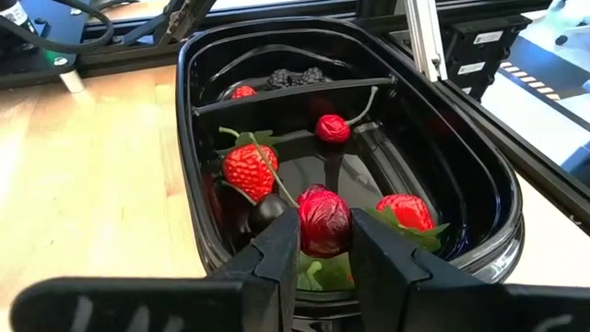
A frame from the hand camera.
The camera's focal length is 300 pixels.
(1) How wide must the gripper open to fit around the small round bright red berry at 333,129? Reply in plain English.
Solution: Somewhere near 2.5 centimetres.
